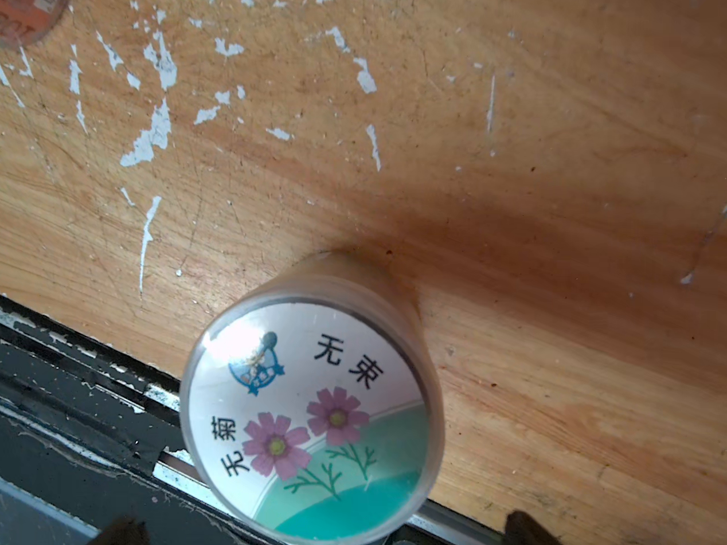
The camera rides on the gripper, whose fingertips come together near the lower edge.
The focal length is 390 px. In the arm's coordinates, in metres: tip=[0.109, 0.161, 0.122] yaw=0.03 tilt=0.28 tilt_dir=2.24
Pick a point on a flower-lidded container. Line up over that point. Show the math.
Flower-lidded container: pixel (312, 420)
Where the gripper would land: (337, 469)
Offset right in the picture ≈ -0.008 m
Offset up in the picture ≈ 0.014 m
Picture right, in the arm's axes = (cos(yaw), sin(yaw)) = (cos(0.03), sin(0.03)) = (1.000, 0.030)
Picture up, in the arm's axes = (-sin(yaw), cos(yaw)) = (-0.030, 1.000)
Move = offset right · picture right + offset up · picture up = -0.008 · (1.000, 0.030) + 0.014 · (-0.030, 1.000) = (-0.008, 0.014) m
Target = tip + move = (0.109, 0.161) + (-0.008, 0.014) = (0.101, 0.175) m
Length of the move = √((-0.008)² + 0.014²) = 0.016 m
Lined up before moving (within 0.02 m)? 0.016 < 0.02, so yes
